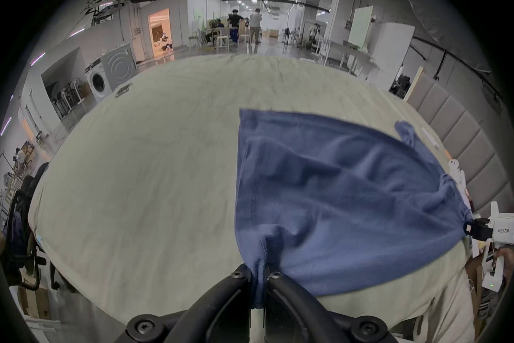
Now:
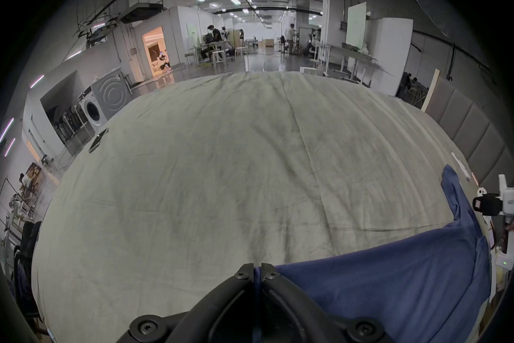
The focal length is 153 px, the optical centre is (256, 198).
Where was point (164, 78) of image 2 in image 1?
[164, 58]
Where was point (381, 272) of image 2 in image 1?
[331, 125]
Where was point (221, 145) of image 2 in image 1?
[239, 81]
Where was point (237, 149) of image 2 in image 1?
[249, 82]
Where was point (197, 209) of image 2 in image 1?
[227, 98]
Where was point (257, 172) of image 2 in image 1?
[260, 89]
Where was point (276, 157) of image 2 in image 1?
[271, 86]
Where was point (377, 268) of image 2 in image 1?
[328, 123]
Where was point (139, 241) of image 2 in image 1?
[186, 110]
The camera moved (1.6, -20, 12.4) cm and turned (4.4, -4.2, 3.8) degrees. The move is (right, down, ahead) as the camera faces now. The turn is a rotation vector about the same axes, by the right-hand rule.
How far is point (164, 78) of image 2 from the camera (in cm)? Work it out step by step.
In image 1: (164, 58)
Lens distortion: too large to triangulate
Depth ≈ 327.9 cm
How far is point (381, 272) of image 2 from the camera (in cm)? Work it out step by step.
In image 1: (331, 125)
Lens distortion: too large to triangulate
Depth ≈ 11.2 cm
